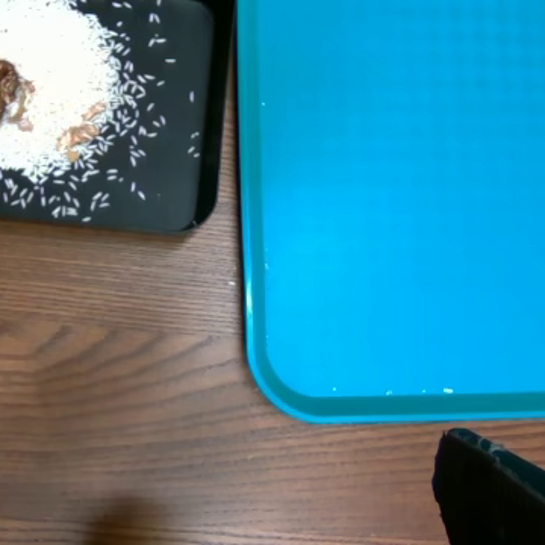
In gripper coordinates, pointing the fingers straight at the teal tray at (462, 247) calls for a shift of 18.0 centimeters right and 6.1 centimeters down.
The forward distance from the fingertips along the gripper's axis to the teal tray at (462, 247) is 24.3 centimeters.
